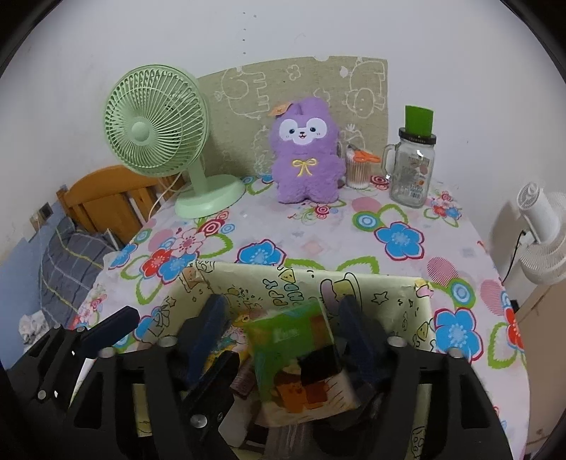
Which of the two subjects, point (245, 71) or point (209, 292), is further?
point (245, 71)

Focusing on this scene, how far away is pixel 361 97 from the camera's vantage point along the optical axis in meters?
0.365

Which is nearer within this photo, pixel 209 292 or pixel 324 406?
pixel 324 406

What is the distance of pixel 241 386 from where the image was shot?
0.406 ft

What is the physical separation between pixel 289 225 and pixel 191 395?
1.031 feet

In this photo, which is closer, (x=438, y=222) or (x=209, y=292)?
(x=209, y=292)

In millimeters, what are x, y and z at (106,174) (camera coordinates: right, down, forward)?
(-633, -246, 571)

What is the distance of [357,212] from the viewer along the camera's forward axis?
365 millimetres

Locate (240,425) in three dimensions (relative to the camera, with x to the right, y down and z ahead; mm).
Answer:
(-32, 142, 123)

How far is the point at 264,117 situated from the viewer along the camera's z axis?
0.438 m

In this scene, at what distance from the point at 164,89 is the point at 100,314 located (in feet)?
1.215

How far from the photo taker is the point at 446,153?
0.384 metres

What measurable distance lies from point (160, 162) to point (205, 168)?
0.812 ft

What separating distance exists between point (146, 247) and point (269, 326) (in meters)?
0.368

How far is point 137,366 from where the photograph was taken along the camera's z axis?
6.0 cm

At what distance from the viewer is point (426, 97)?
31.6 cm

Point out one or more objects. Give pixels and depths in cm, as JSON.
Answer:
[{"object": "basket", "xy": [354, 283], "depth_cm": 14.7}, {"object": "green tissue pack", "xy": [301, 357], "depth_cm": 11.0}]

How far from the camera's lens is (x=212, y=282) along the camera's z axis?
0.602 ft
